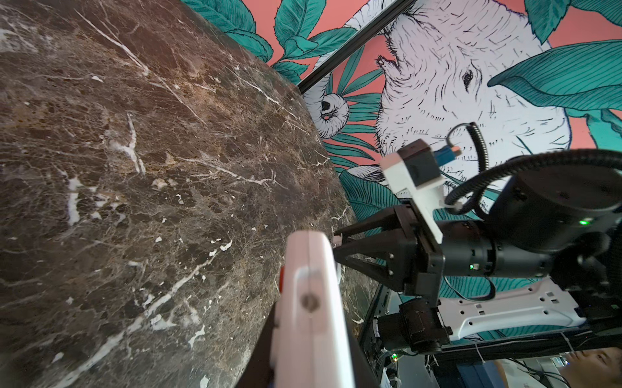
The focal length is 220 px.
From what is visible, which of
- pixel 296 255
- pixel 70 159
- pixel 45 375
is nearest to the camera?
pixel 296 255

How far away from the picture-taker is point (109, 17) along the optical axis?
0.278 meters

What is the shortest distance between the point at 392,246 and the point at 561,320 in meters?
0.377

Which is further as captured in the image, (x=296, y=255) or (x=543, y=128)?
(x=543, y=128)

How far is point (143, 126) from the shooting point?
255 millimetres

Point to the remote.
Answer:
(313, 302)

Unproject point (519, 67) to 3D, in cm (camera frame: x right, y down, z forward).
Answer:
(59.5, -30.9, 60.0)

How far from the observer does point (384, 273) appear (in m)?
0.243

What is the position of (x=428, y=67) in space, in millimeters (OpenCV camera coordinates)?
(403, -363, 706)

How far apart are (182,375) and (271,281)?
0.466ft

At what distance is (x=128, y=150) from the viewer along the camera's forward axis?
0.229 metres

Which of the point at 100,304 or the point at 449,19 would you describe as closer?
the point at 100,304

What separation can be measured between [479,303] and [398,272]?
0.300 meters

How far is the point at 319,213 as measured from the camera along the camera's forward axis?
0.533 metres

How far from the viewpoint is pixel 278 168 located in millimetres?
465

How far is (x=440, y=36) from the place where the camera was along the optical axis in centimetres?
68.9

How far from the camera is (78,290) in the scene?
0.523 ft

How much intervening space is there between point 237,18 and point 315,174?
425mm
